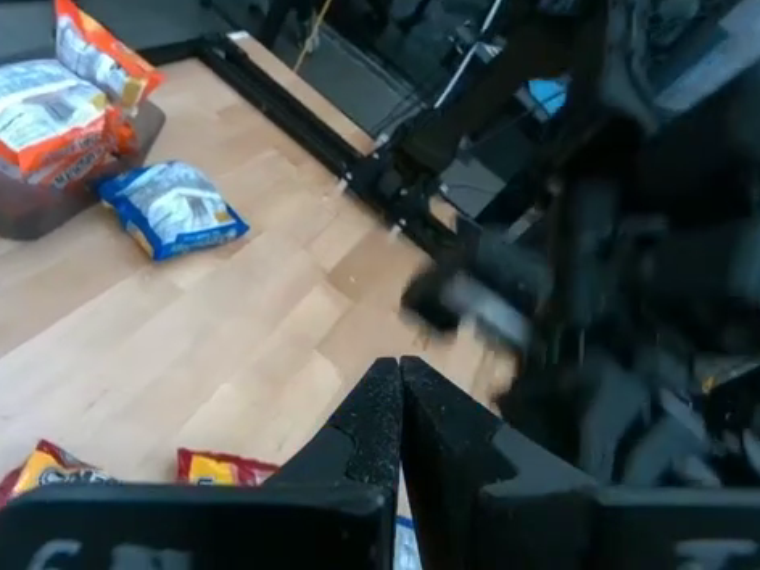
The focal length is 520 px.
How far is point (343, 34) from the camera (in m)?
3.500
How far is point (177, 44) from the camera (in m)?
0.783
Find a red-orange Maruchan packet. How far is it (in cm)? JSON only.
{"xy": [92, 53], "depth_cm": 48.7}
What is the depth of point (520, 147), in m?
1.183
